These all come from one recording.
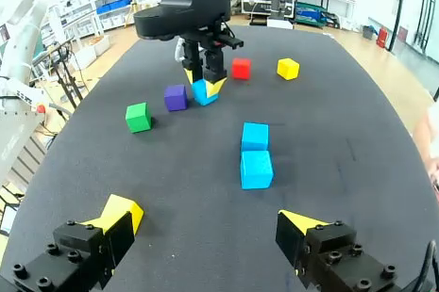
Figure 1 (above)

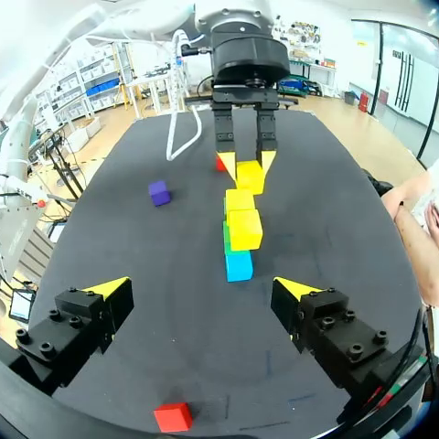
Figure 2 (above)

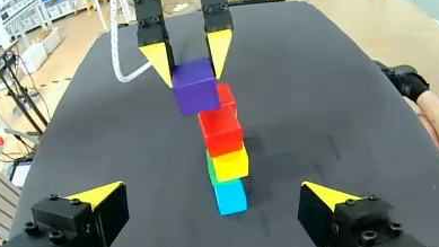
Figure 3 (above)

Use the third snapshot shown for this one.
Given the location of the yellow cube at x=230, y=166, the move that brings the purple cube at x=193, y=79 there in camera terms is 28 millimeters right, 72 millimeters down and 32 millimeters forward.
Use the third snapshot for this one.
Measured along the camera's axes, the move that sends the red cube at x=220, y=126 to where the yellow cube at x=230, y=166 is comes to 9 millimeters right, 36 millimeters down and 11 millimeters forward.
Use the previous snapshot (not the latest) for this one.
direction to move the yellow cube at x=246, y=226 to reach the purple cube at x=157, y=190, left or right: left
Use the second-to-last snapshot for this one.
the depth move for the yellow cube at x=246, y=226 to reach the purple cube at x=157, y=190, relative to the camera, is farther
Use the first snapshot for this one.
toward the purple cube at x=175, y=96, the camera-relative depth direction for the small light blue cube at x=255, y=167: farther
